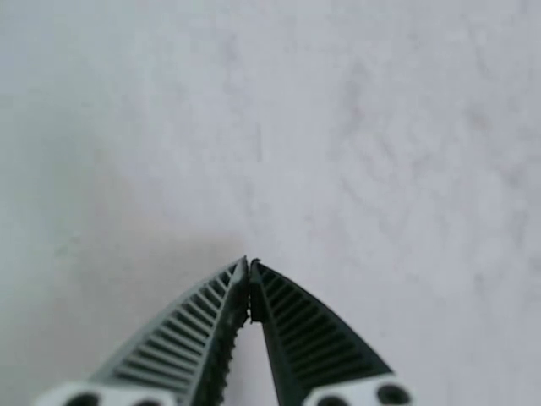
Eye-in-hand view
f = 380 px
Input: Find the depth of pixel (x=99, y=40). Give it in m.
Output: Approx. 0.162m
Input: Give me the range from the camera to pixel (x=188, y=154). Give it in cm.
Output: Approx. 14.6cm
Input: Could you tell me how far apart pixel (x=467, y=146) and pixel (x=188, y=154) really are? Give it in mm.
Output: Approx. 101mm
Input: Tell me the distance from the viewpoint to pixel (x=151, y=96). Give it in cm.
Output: Approx. 15.3cm
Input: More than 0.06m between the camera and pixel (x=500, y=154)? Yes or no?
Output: Yes
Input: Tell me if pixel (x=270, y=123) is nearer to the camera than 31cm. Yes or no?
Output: Yes
